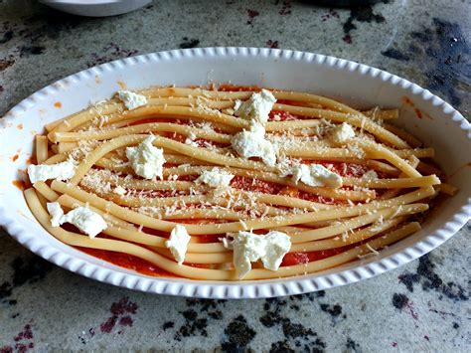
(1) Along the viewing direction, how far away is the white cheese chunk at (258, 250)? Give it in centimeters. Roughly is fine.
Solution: about 46 cm
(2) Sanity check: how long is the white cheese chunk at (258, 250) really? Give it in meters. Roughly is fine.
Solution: about 0.03 m
